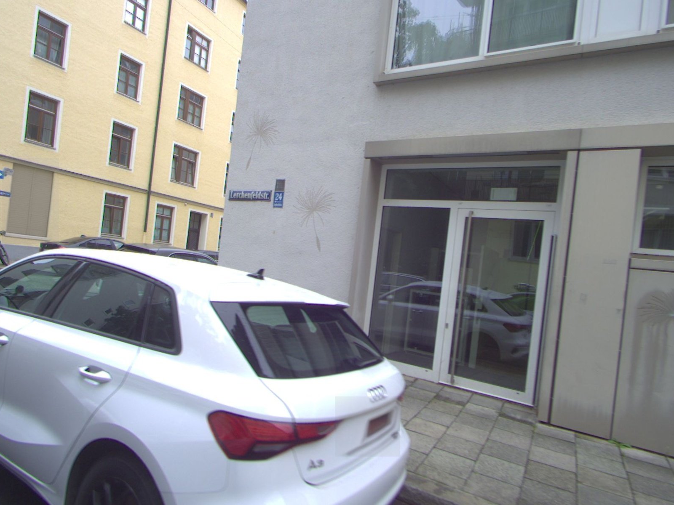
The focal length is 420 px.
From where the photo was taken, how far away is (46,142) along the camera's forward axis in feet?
57.5

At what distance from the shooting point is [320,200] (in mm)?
6220

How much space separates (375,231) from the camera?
237 inches

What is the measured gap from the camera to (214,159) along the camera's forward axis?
24.9 metres

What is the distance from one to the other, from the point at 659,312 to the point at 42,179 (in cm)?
2039

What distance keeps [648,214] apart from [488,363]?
10.0 feet

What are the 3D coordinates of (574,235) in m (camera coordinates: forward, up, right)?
(4.50, 0.17, 2.50)

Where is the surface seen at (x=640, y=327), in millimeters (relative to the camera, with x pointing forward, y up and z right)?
(4140, -703, 2936)

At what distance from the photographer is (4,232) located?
15.8m

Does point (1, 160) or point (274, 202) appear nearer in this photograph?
point (274, 202)

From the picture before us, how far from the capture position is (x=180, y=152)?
23001 mm

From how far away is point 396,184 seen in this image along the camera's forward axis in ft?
21.8

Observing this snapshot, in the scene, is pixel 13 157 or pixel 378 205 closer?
pixel 378 205

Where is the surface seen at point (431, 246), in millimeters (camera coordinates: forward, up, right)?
(8540, 118, 1917)

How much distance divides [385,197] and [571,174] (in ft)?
7.64

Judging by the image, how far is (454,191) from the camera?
967cm

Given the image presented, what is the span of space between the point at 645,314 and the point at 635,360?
442mm

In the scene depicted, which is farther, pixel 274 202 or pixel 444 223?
pixel 444 223

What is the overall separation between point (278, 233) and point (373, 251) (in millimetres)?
1585

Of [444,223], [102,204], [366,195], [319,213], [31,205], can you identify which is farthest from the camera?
[102,204]

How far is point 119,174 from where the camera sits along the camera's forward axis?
65.0ft

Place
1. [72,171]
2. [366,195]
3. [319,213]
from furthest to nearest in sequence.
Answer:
[72,171] → [319,213] → [366,195]

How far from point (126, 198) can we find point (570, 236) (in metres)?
20.6
